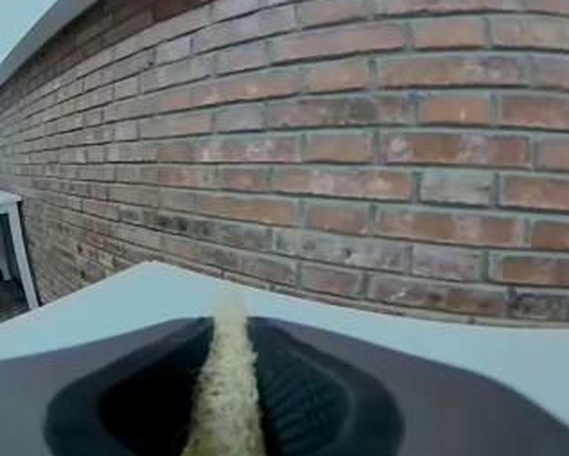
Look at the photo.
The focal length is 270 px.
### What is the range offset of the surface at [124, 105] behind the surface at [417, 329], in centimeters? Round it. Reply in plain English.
The front-to-back separation from the surface at [417, 329] back to the surface at [124, 105] is 25 cm.

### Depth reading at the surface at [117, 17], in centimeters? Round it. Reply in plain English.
The surface at [117, 17] sits 52 cm from the camera.

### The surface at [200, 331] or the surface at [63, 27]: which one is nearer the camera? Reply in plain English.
Of the two, the surface at [200, 331] and the surface at [63, 27], the one nearest the camera is the surface at [200, 331].

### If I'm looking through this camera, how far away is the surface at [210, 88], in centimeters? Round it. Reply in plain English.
From where the picture was taken, the surface at [210, 88] is about 48 cm away.

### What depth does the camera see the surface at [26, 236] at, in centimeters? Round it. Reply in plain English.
The distance between the lens and the surface at [26, 236] is 111 cm.

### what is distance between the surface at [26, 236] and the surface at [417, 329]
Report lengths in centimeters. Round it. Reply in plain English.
The actual distance between the surface at [26, 236] and the surface at [417, 329] is close to 176 cm.

